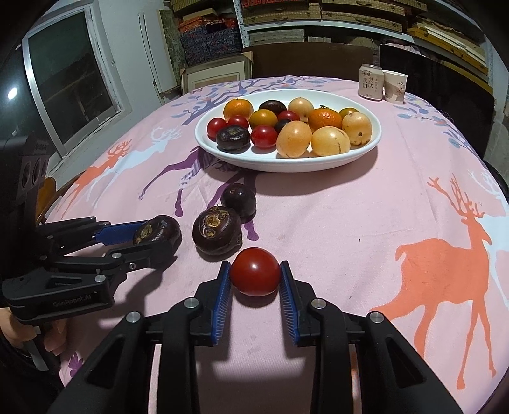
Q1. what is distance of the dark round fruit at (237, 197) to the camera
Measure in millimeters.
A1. It's about 161 millimeters away.

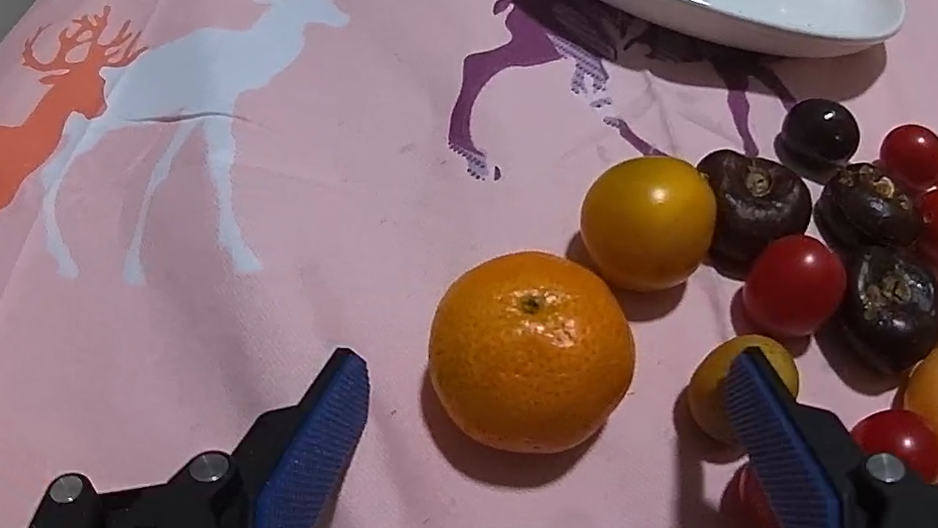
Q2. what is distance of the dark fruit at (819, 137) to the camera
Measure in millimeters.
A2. It's about 193 millimeters away.

